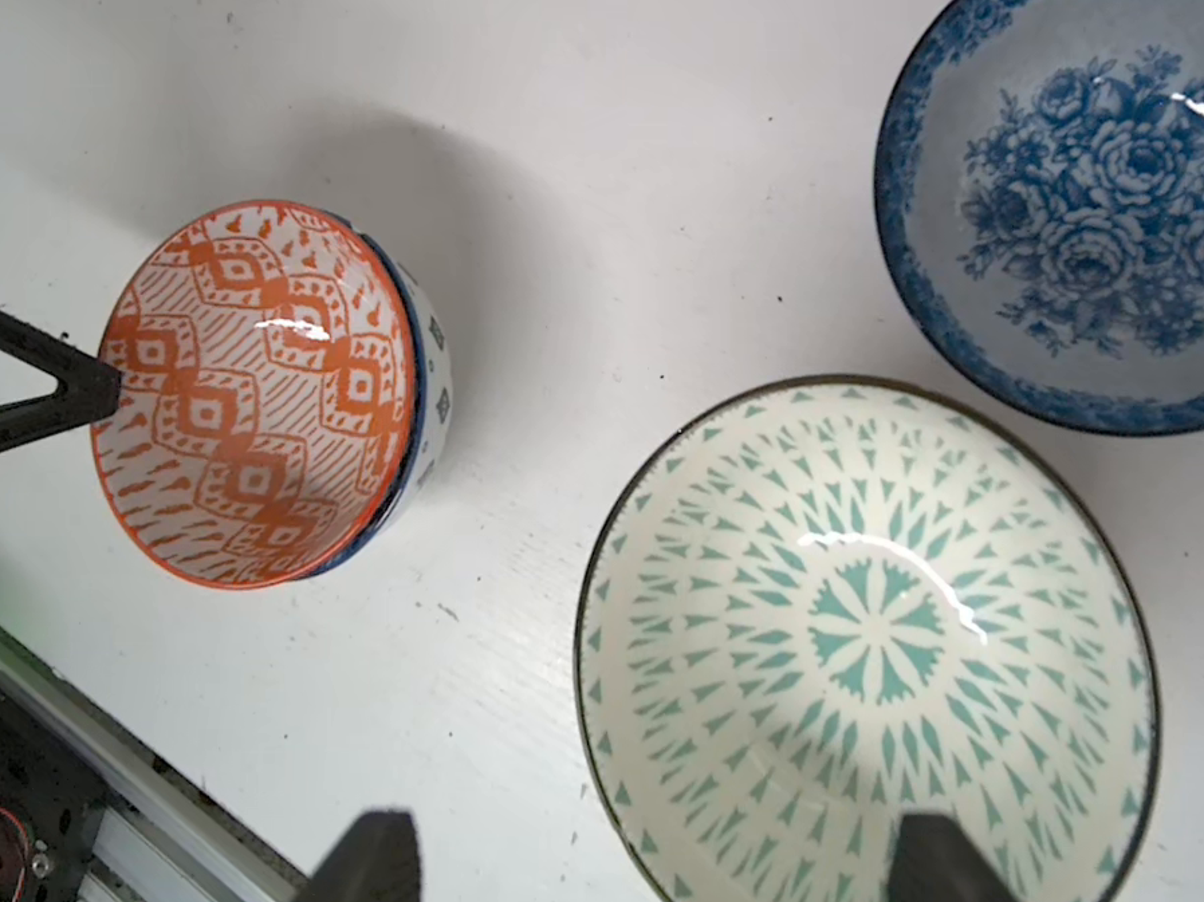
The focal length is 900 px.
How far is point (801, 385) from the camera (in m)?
0.189
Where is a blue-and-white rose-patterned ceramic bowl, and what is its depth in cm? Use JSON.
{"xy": [1159, 127], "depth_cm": 25.1}
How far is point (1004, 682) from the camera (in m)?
0.210
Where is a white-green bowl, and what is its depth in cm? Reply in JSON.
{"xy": [856, 635], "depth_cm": 22.9}
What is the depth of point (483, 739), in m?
0.330
